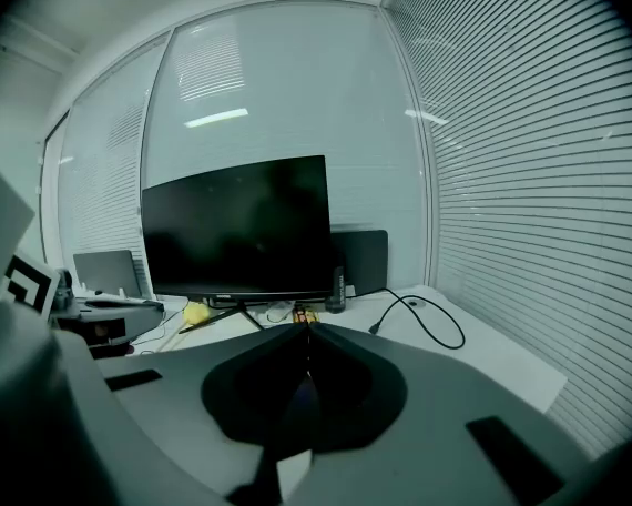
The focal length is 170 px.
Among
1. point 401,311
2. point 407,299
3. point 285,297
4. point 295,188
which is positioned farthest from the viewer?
point 407,299

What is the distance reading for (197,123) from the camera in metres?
0.475

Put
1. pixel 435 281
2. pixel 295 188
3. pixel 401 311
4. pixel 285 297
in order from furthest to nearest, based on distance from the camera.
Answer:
pixel 435 281 → pixel 401 311 → pixel 285 297 → pixel 295 188

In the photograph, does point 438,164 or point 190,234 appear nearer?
point 190,234

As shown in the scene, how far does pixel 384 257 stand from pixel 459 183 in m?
0.380

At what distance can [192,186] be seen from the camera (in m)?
0.380

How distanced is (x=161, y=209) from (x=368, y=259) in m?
0.698

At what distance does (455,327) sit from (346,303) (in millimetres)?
346

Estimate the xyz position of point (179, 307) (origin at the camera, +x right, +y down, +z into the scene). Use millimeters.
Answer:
(-536, 223, 532)

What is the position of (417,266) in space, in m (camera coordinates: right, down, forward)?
(0.428, 0.062, 0.647)

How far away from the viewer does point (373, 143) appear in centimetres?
53.9

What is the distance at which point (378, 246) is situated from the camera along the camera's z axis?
566 millimetres

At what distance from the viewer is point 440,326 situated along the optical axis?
15.22 inches

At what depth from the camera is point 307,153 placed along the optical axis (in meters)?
0.535

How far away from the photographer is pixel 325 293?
423 millimetres

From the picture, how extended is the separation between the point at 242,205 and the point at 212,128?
43.2 centimetres

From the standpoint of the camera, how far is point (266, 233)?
400 mm

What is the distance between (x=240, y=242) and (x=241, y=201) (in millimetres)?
105

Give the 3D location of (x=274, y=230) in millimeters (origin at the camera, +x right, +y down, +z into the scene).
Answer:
(-102, -55, 399)

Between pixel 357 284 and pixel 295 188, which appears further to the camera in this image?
pixel 357 284

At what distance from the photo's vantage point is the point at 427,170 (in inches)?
22.04

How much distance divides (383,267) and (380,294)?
0.107 meters

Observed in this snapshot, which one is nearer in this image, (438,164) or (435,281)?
(438,164)
